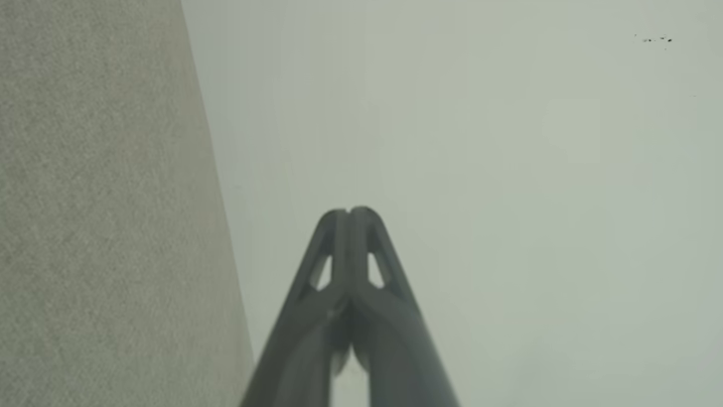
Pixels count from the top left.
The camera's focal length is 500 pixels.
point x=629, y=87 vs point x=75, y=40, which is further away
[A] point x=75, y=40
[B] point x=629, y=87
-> B
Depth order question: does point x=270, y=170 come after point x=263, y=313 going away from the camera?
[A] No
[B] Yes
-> A
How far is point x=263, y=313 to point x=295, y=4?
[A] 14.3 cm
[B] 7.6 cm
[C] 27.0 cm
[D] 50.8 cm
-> D
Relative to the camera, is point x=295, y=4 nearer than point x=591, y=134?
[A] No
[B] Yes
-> B
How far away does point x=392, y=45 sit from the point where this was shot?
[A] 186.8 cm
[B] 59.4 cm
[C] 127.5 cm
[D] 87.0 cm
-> B
